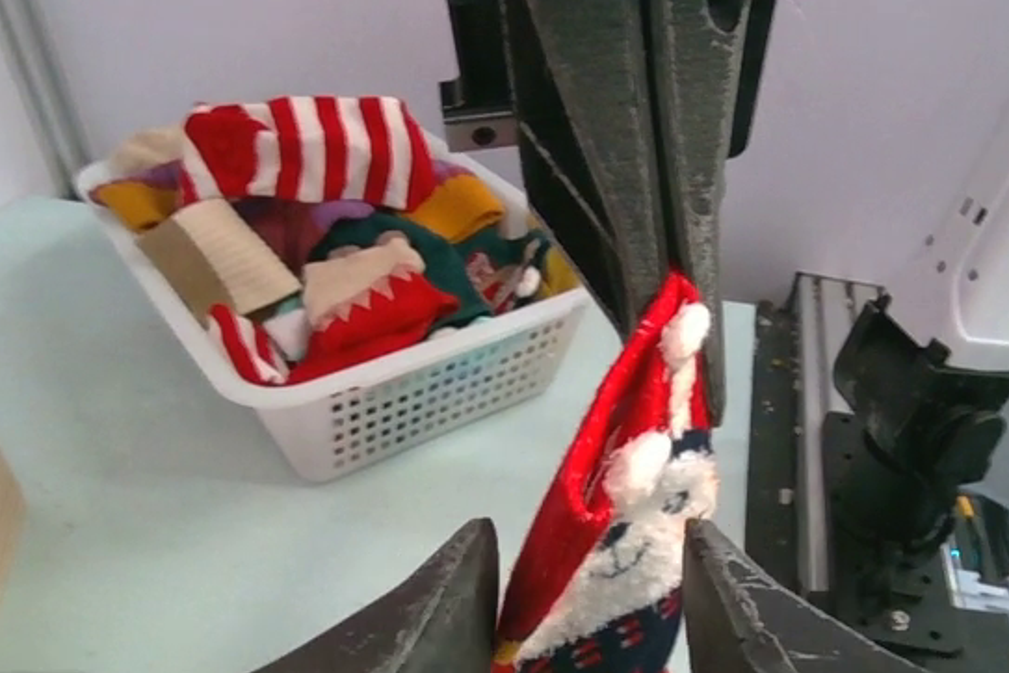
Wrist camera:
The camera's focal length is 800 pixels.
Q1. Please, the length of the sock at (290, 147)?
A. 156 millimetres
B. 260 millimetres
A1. A. 156 millimetres

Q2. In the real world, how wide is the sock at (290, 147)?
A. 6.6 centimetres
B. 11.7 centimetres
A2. A. 6.6 centimetres

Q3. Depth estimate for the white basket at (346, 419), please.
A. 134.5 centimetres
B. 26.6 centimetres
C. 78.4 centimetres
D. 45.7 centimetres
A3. D. 45.7 centimetres

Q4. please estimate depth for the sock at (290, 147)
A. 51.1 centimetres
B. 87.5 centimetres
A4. A. 51.1 centimetres

